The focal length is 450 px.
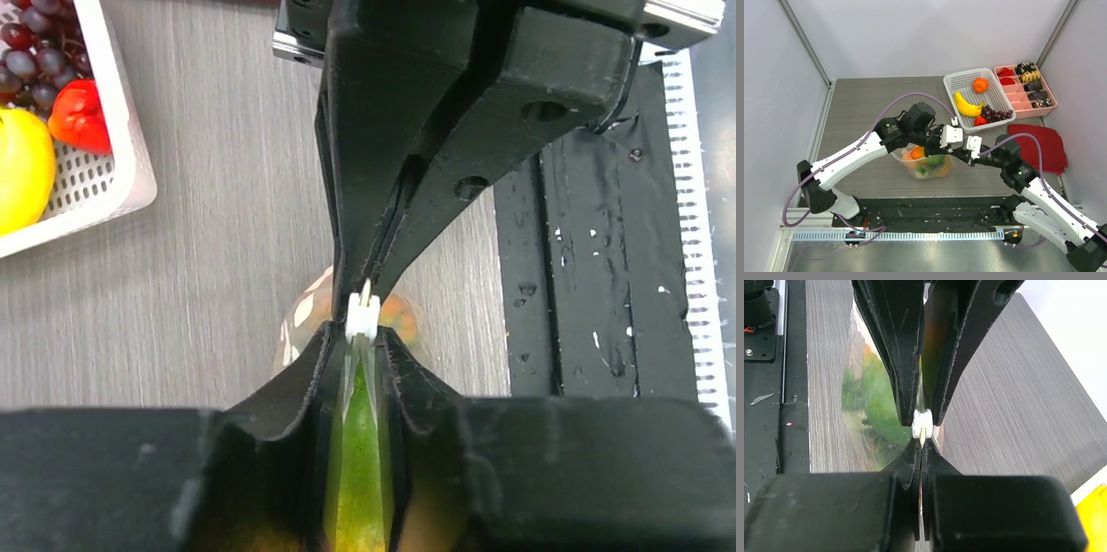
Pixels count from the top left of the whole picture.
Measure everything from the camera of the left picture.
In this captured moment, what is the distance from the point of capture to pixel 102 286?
0.42 metres

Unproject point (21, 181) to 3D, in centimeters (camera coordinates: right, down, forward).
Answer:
(-29.2, -8.1, 37.4)

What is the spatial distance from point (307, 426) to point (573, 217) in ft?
1.21

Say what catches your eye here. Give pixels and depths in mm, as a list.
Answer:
- zipper [362, 315]: 146 mm

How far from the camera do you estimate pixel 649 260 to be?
0.37 meters

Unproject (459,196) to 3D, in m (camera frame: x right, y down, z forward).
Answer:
(0.023, -0.021, 0.116)

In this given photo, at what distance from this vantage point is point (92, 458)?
0.03 m

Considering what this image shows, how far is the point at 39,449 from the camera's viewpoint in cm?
3.2

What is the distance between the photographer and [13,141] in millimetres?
369

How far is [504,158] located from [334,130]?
0.126 ft

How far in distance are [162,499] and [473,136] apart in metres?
0.09

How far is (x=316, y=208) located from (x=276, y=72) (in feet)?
0.44

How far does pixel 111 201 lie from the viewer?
1.035 ft

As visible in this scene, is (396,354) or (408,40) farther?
(396,354)

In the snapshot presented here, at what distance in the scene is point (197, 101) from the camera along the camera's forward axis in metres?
0.42

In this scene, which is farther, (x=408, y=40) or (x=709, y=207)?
(x=709, y=207)

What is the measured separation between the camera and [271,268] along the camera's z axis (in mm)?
406
